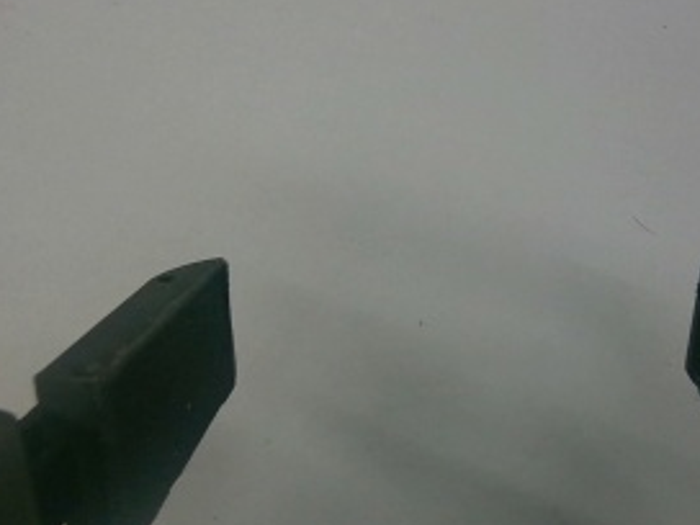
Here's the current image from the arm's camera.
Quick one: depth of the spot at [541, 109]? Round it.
That's 17 cm.

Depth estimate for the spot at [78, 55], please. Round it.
Its depth is about 20 cm.

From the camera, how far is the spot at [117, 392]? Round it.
Approximately 6 cm.

